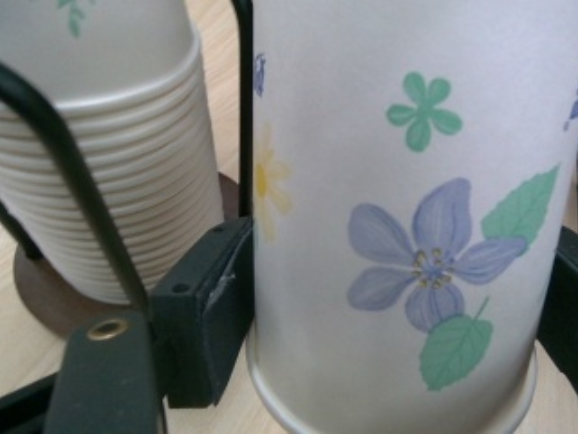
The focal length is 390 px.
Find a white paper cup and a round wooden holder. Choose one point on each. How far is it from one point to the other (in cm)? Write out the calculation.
White paper cup: at (421, 94), depth ≈ 4.6 cm
Round wooden holder: at (60, 308), depth ≈ 16.0 cm
Offset across the image ≈ 13.7 cm
Depth offset = 16.0 - 4.6 = 11.4 cm
Distance = √(offset across the image² + depth offset²) = √(13.7² + 11.4²) = 17.8 cm
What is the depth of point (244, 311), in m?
0.075
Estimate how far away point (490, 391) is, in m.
0.062
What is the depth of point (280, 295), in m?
0.062
